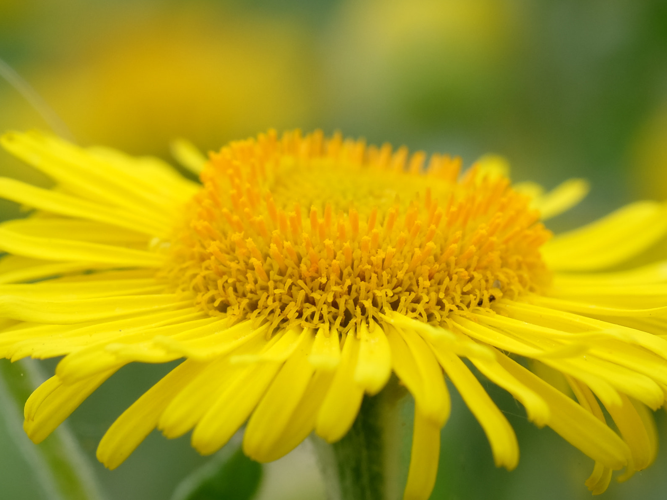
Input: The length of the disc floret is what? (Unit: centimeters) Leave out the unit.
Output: 1.4
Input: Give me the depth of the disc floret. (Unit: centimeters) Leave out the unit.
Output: 5.3
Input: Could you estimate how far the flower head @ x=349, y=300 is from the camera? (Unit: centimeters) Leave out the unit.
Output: 5.1
